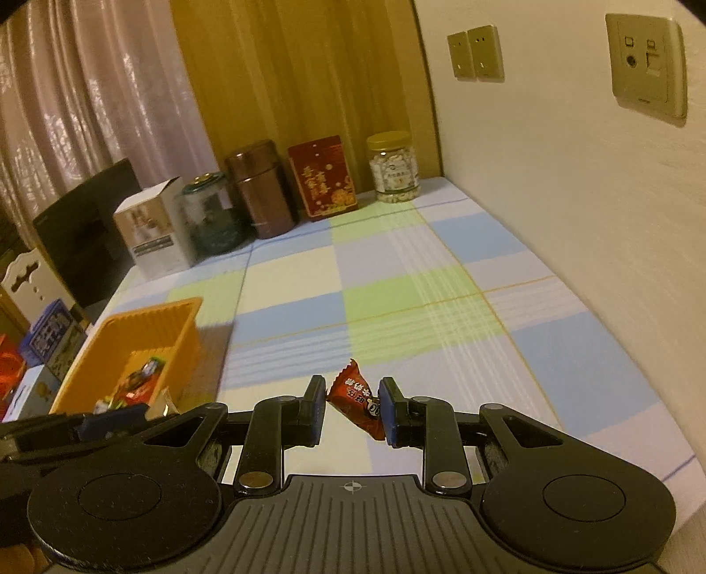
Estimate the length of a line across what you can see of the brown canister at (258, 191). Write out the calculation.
True size ~ 9.4 cm
Edges: (242, 198), (286, 181)
Size in pixels = sqrt((286 - 242)**2 + (198 - 181)**2) = 47 px
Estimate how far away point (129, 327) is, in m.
0.444
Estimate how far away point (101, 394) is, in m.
0.379
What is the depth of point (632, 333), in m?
0.255
